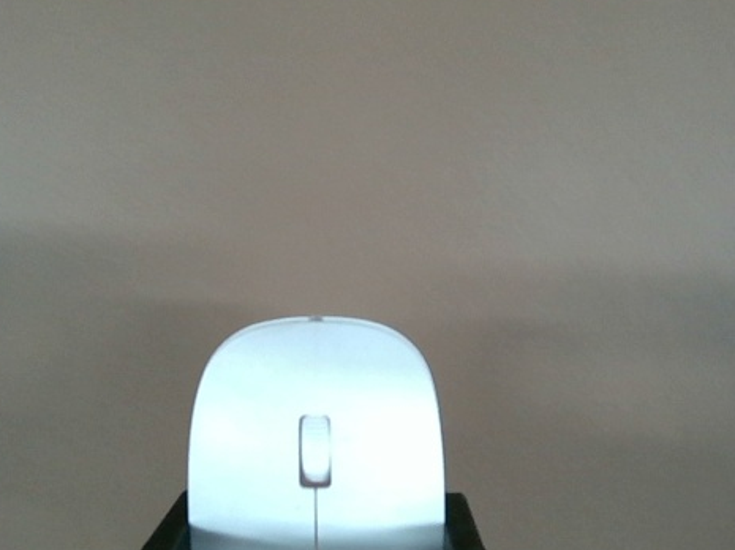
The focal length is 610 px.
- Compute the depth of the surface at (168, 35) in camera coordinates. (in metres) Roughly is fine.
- approximately 0.23 m
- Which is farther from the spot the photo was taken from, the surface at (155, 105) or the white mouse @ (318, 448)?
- the surface at (155, 105)
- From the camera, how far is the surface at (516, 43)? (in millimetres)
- approximately 237 mm
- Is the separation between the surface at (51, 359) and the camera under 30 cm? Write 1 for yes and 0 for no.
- 1
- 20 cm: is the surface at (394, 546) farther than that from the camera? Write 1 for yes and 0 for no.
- 0
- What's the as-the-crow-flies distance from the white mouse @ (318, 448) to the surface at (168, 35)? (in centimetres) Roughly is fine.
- approximately 17 cm
